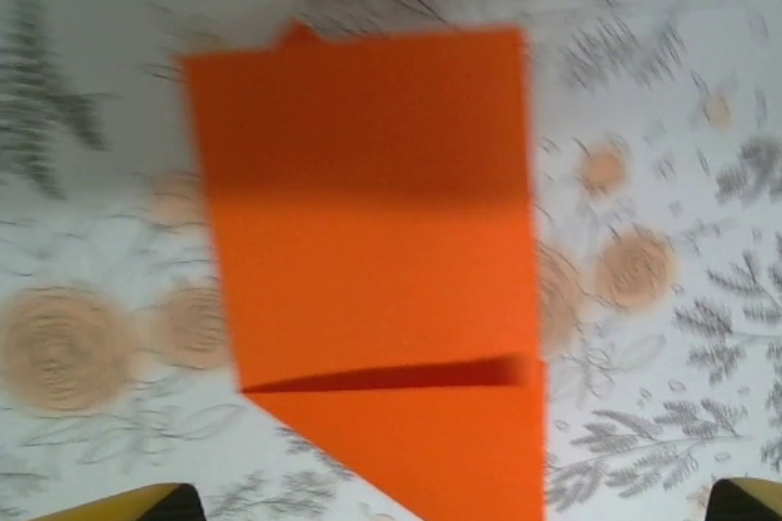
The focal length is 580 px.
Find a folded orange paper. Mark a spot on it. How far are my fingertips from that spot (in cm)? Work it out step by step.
Where the fingertips would meet: pixel (453, 507), depth ≈ 9.4 cm
Folded orange paper: pixel (393, 340), depth ≈ 18.8 cm
Forward = object depth − fingertip depth = 18.8 − 9.4 = 9.4 cm
Right of the fingertips ≈ -1.8 cm
Down from the fingertips ≈ -2.0 cm
Straight-line distance = √(forward² + right² + down²) = √(9.4² + (-1.8)² + (-2.0)²) = 9.8 cm
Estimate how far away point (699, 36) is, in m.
0.20
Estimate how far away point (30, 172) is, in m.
0.17
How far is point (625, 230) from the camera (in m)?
0.20
